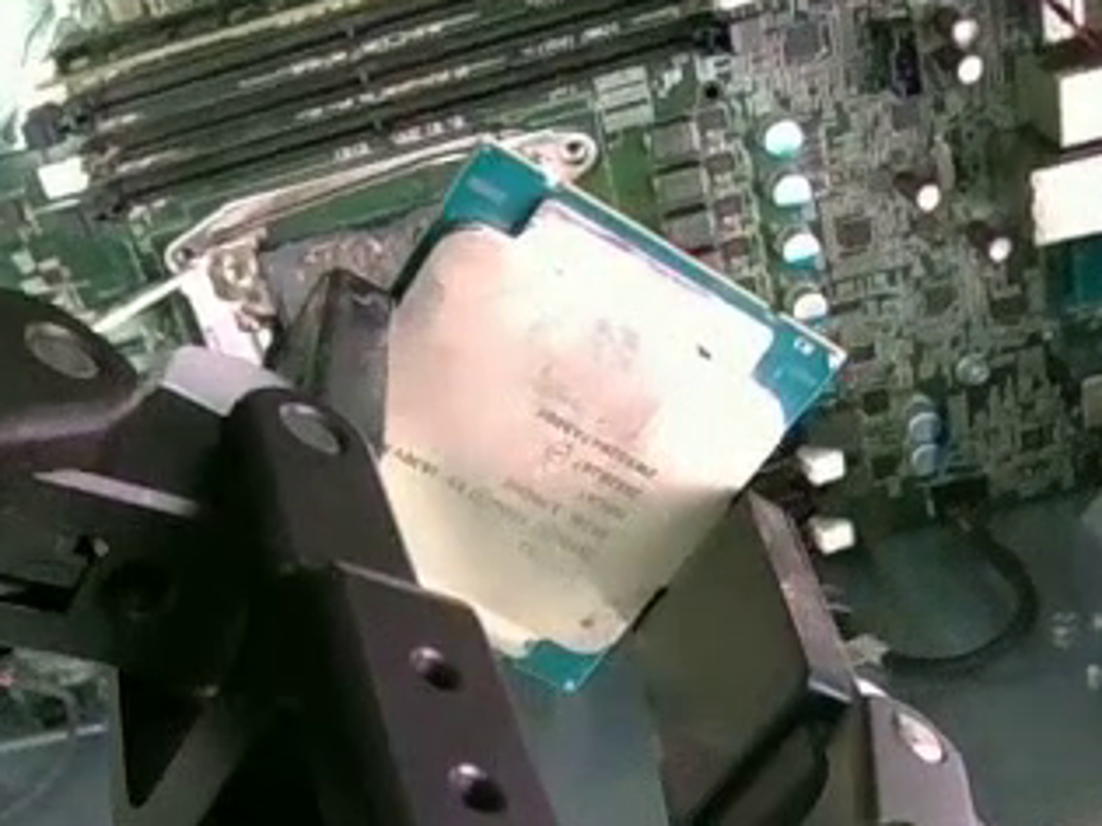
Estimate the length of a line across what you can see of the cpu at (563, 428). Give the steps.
Physical size ~ 4.6 cm
Opposite edges: (377, 306), (713, 527)
Apparent size = sqrt((713 - 377)**2 + (527 - 306)**2) = 402 px
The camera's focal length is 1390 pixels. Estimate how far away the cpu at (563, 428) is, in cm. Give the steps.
Depth = focal length * physical size / apparent size = 1390 * 4.6 / 402 = 15.9 cm
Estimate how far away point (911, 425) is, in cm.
34.1
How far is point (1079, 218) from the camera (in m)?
0.290
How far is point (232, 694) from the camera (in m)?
0.100
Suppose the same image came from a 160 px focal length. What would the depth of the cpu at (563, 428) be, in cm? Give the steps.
Depth = focal length * physical size / apparent size = 160 * 4.6 / 402 = 1.8 cm
